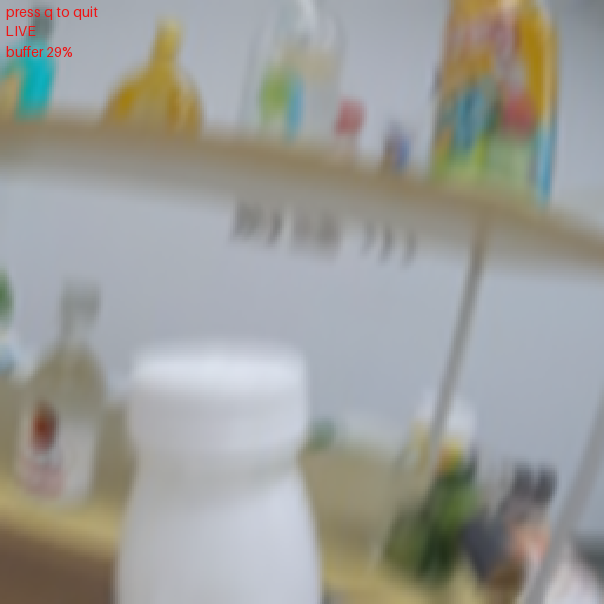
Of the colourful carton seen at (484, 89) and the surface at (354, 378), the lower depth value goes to the colourful carton seen at (484, 89).
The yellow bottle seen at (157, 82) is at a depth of 12.1 in.
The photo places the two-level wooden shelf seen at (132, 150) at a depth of 7.4 in.
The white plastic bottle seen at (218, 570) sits 3.4 in from the camera.
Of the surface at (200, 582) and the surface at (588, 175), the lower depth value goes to the surface at (200, 582).
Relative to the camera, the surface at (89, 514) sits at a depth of 8.5 in.
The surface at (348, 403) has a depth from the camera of 82.4 in.
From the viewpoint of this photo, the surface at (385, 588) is 8.5 in away.
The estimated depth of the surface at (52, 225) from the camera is 77.5 in.
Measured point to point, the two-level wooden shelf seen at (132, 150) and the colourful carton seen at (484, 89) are 5.5 in apart.
